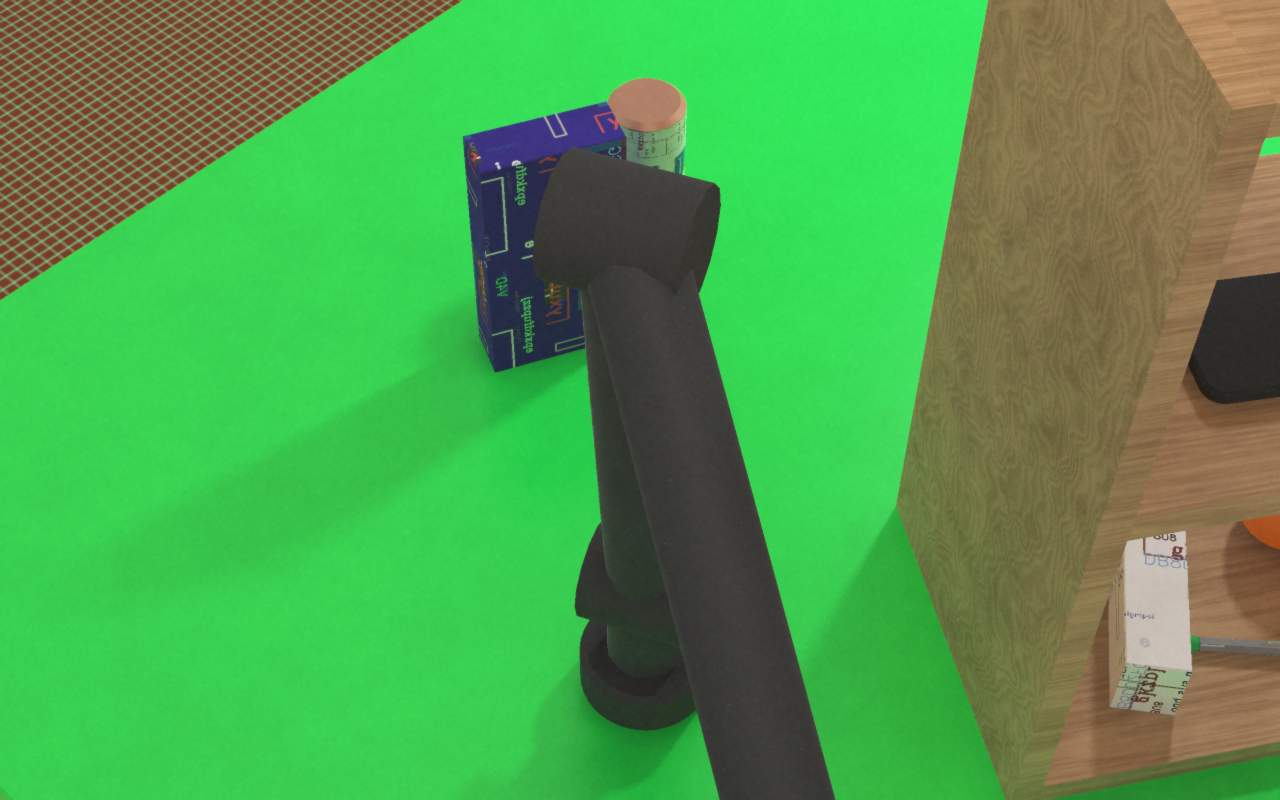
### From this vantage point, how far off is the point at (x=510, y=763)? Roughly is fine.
1114 mm.

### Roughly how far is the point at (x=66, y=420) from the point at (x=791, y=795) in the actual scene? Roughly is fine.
701 mm.

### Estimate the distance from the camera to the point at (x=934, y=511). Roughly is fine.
1153 mm.

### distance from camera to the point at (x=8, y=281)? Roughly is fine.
2491 mm.

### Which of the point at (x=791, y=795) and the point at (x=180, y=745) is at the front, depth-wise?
The point at (x=791, y=795).

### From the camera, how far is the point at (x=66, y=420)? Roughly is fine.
1277 mm.

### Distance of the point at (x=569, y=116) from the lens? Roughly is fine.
1198 mm.

